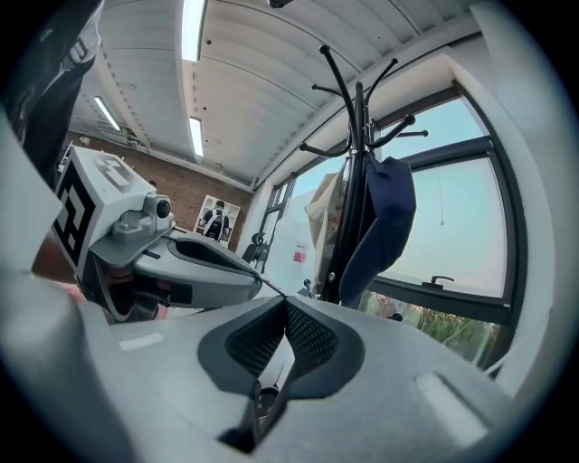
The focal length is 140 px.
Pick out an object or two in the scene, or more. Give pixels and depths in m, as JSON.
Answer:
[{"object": "rack", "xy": [361, 181], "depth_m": 0.223}]

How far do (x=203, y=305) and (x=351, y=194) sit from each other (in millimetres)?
250

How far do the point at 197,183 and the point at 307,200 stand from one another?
3205 mm

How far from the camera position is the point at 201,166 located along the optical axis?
10.280ft

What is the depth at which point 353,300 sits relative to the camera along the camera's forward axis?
0.598 feet

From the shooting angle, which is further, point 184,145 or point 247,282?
point 184,145

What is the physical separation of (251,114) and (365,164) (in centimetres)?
229.4

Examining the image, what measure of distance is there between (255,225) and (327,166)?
6.751 feet

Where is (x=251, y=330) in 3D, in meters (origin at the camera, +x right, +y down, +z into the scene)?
(-0.020, 0.055, 0.063)

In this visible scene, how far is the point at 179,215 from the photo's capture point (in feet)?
10.060

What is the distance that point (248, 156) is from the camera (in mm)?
2835

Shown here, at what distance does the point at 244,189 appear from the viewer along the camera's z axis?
3.757m

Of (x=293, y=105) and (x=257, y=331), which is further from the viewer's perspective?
(x=293, y=105)

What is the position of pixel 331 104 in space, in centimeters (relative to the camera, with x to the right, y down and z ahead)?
(47.1, -135.6, 114.9)

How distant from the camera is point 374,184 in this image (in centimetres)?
18.0

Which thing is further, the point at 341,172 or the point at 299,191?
the point at 299,191

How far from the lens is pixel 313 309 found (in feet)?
0.255

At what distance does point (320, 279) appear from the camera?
19.2 cm
